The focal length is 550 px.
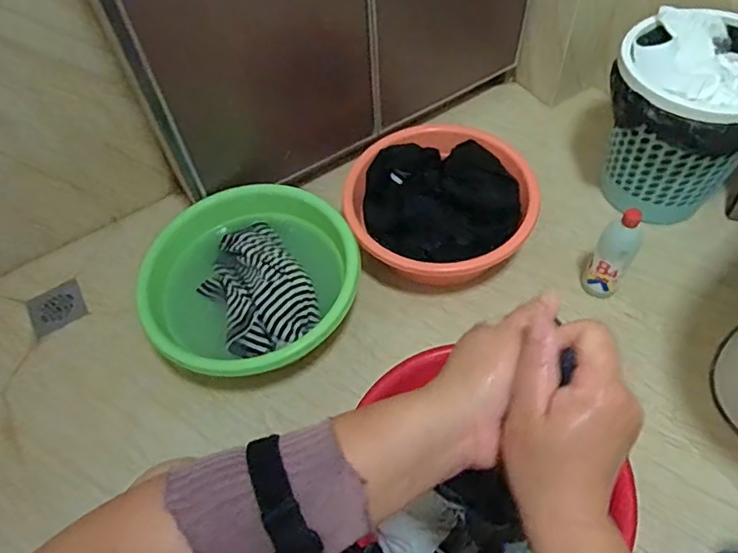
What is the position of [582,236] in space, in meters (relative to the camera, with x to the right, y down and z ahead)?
(0.405, -0.077, 1.038)

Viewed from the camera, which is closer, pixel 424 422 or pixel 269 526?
pixel 269 526

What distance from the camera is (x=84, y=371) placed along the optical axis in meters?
0.997

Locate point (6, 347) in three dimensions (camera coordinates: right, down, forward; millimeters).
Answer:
(-673, 133, 1017)

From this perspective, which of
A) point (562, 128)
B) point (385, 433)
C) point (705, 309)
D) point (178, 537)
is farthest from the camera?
point (562, 128)

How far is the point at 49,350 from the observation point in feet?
3.352

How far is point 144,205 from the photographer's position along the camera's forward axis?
1.164m

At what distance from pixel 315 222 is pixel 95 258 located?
0.488 meters

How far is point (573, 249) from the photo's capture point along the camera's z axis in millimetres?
1018

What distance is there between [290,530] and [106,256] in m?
0.959

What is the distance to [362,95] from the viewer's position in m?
1.052

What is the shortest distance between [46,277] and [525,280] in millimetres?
965

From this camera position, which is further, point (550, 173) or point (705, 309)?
point (550, 173)

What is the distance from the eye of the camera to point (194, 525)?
302 mm

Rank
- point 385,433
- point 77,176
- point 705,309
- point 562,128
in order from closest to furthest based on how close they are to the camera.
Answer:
point 385,433
point 705,309
point 77,176
point 562,128

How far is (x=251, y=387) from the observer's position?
0.945m

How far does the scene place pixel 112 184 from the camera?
3.557 ft

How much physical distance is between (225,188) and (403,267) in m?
0.372

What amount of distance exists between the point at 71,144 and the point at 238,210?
0.322m

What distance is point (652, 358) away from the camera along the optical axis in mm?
919

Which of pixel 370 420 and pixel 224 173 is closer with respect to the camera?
pixel 370 420

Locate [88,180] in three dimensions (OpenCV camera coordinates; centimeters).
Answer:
(-54.0, -18.5, 105.3)

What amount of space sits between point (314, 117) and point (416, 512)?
716 mm
